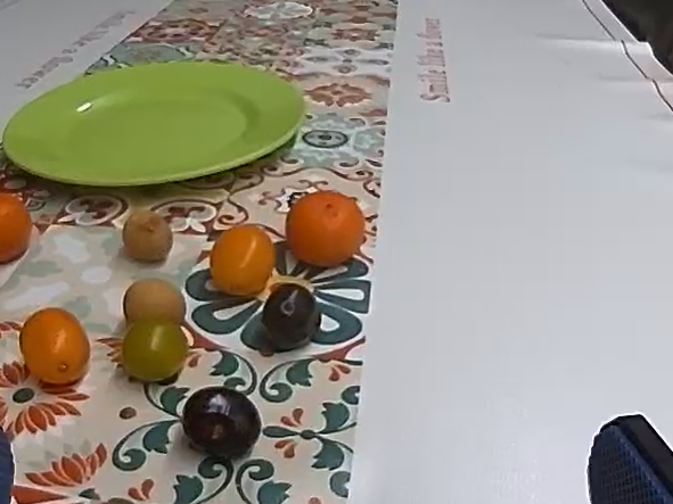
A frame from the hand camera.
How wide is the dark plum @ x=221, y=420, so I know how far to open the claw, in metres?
about 0.029 m
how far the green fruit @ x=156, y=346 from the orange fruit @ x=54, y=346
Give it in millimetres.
about 44 mm
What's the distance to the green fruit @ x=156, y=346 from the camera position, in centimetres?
about 28.5 cm
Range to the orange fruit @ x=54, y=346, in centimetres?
about 27.7 cm
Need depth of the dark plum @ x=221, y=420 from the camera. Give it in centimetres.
about 24.9 cm
